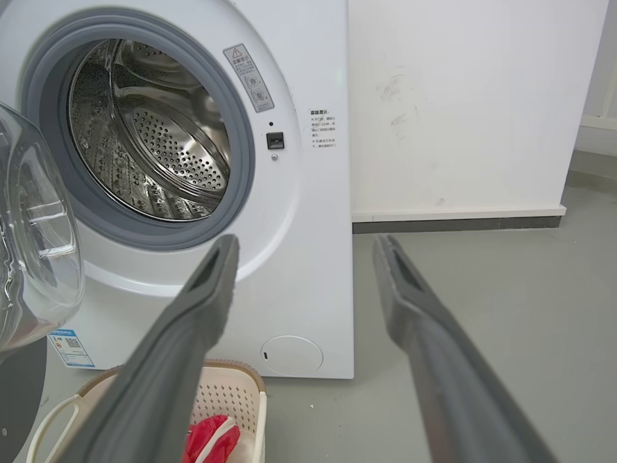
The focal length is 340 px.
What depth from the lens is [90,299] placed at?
60.2 centimetres

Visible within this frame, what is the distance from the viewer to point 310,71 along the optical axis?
0.390 meters

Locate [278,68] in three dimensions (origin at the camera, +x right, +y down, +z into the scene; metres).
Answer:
(-0.036, -0.193, 0.399)

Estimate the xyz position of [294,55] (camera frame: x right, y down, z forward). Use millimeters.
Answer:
(-16, -200, 383)

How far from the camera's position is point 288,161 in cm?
46.2

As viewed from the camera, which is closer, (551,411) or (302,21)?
(302,21)

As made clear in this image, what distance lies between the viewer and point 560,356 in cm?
69.7

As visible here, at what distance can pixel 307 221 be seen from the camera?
487 mm

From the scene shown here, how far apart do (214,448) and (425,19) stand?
3.376 ft

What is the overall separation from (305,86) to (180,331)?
1.230 ft

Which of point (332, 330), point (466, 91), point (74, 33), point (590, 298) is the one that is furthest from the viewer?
point (466, 91)

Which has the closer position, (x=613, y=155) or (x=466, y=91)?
(x=466, y=91)

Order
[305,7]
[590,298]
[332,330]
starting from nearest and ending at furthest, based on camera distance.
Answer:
[305,7] < [332,330] < [590,298]

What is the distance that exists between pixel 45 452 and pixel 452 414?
61.6 cm

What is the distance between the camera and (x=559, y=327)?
29.99 inches

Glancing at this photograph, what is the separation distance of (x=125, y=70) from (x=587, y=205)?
1.515m

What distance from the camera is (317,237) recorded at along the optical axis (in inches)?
19.66

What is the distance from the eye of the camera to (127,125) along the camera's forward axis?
845mm

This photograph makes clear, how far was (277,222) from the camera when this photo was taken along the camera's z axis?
51.0cm

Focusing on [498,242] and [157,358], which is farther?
[498,242]

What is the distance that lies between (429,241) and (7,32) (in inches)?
42.07

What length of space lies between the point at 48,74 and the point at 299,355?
0.585 meters

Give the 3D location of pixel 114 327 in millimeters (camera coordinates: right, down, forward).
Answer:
(-366, 182, 635)
